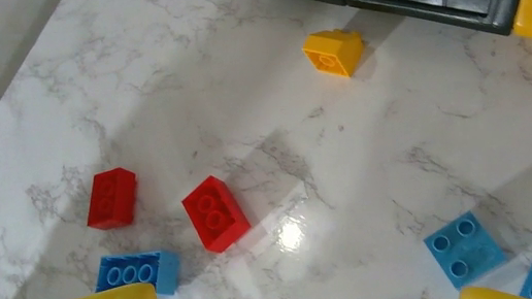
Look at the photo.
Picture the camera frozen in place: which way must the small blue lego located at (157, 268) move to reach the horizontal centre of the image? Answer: right
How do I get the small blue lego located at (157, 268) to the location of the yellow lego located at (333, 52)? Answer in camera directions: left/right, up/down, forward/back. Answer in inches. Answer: right by 5.1 in, up by 6.2 in, back by 0.3 in
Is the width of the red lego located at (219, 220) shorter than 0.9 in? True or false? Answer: false
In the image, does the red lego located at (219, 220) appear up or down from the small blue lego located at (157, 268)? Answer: up
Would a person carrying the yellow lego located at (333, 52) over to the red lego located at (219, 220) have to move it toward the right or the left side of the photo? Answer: left
